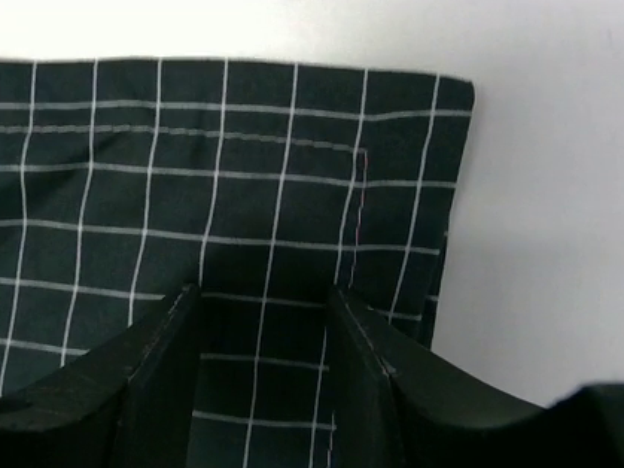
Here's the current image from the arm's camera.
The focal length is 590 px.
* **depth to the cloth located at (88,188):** 14.8 centimetres
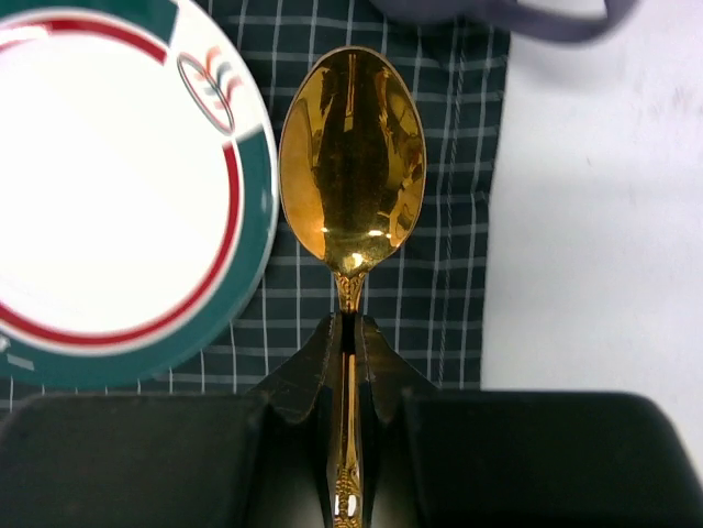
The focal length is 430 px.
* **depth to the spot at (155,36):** 19.8 centimetres
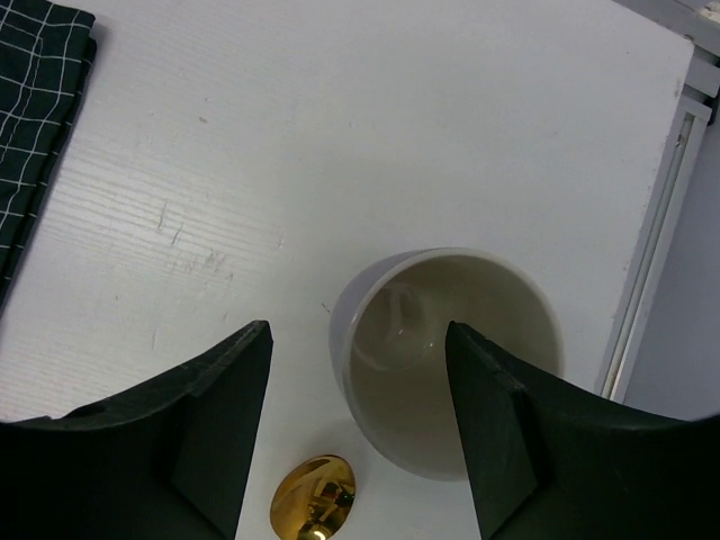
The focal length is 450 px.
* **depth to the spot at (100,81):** 22.5 centimetres
